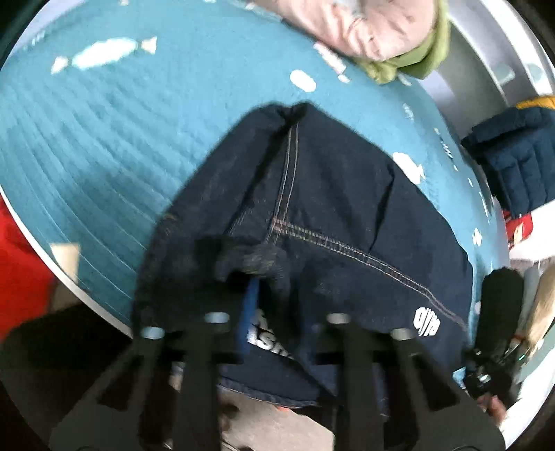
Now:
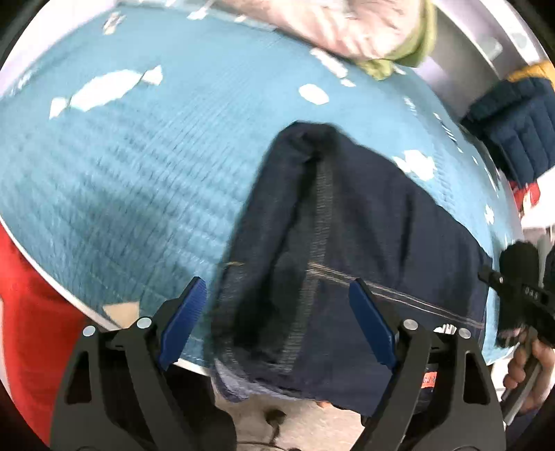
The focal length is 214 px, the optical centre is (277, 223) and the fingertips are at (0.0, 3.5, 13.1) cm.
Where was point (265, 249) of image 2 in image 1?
[204, 207]
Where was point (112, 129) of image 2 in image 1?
[98, 87]
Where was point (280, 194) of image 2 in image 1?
[235, 159]
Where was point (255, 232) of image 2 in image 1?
[199, 191]
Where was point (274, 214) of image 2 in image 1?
[223, 177]
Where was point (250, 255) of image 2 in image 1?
[186, 212]
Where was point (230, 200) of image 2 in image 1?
[186, 161]
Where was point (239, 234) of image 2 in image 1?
[183, 192]
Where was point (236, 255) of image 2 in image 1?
[173, 211]
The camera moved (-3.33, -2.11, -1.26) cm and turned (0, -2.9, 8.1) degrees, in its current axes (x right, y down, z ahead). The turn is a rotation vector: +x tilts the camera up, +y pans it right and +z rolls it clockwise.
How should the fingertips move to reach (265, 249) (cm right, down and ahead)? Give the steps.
Match in image 1: (204, 207)
Lens distortion: small
Corrected for the turn = (204, 207) rotated by (0, 2.9, -8.1) degrees = (214, 217)
Shift in x = 214 - 265 = -51 px
Pixels from centre = 214 - 277 = -63 px
Depth = (focal length × move right - pixels from centre × move ahead) / shift = (214 × (-3.33) - (-63) × (-1.26)) / (-51) = (-712.62 - 79.38) / (-51) = -792 / (-51) = 15.5 cm
Right of the camera = (x - centre x) × depth / focal length = (265 - 277) × 15.5 / 214 = -0.9 cm
Down from the camera = (y - centre y) × depth / focal length = (249 - 223) × 15.5 / 214 = 1.9 cm
From the fingertips = (right, down, depth) - fingertips = (-0.9, 1.9, 15.5) - (0.0, 3.5, 13.1) = (-0.9, -1.6, 2.4) cm
Would the fingertips close on that exact spot? no
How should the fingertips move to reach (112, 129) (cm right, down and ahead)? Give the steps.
Match in image 1: (98, 87)
Lens distortion: too large to triangulate
Depth by eye ≈ 14.9 cm
Right of the camera ≈ -16.5 cm
Down from the camera ≈ -9.4 cm
From the fingertips = (right, down, depth) - fingertips = (-16.5, -9.4, 14.9) - (0.0, 3.5, 13.1) = (-16.5, -12.9, 1.8) cm
Would the fingertips close on that exact spot? no
